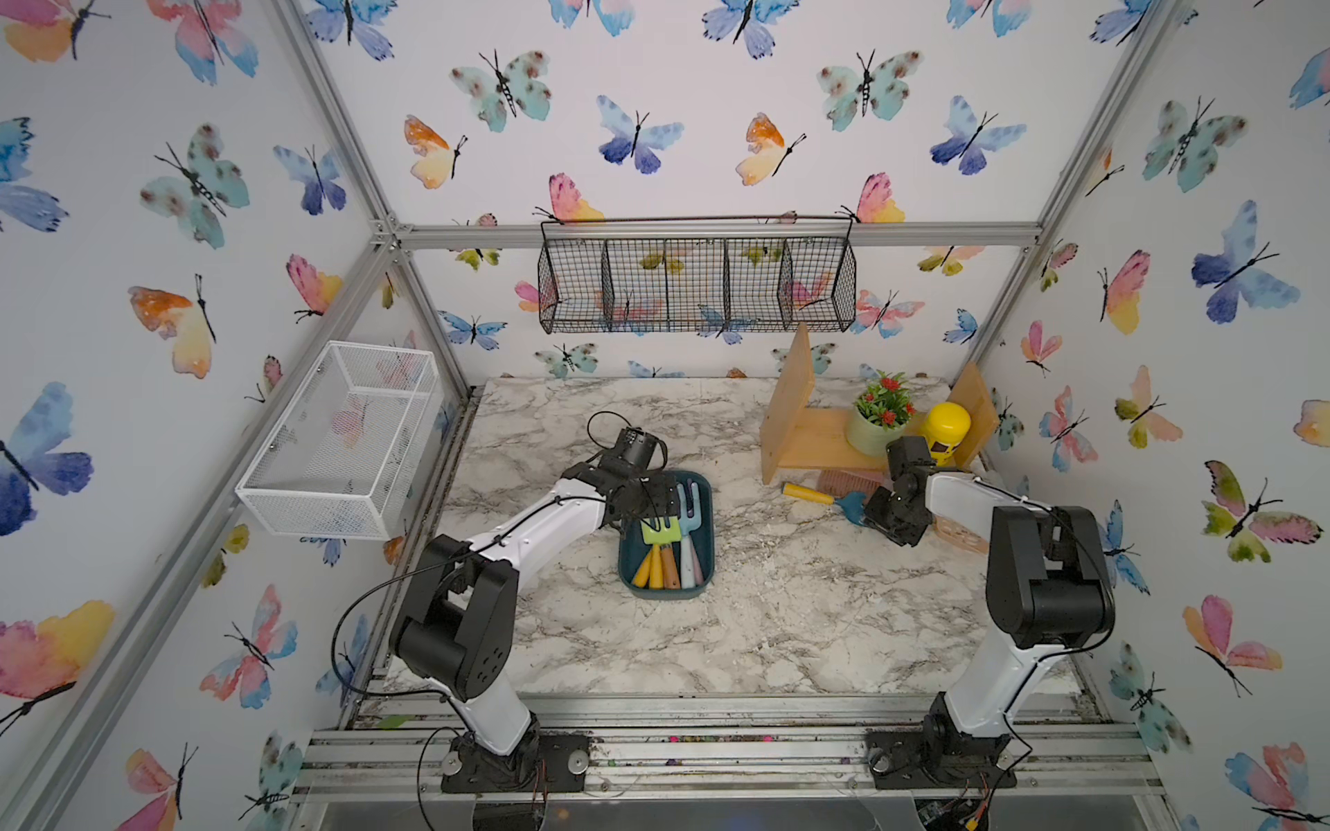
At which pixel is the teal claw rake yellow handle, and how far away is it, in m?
(656, 556), 0.920 m
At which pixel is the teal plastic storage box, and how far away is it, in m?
(632, 548), 0.958 m
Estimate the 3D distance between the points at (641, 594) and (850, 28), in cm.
92.6
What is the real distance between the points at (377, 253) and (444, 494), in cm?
47.0
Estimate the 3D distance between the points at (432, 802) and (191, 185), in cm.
83.9
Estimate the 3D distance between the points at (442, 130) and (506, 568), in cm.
75.0
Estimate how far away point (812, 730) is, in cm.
78.4
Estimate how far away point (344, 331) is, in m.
0.805
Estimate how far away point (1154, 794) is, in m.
0.727
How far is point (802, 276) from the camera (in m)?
1.001
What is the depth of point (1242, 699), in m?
0.626
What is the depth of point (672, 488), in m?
0.845
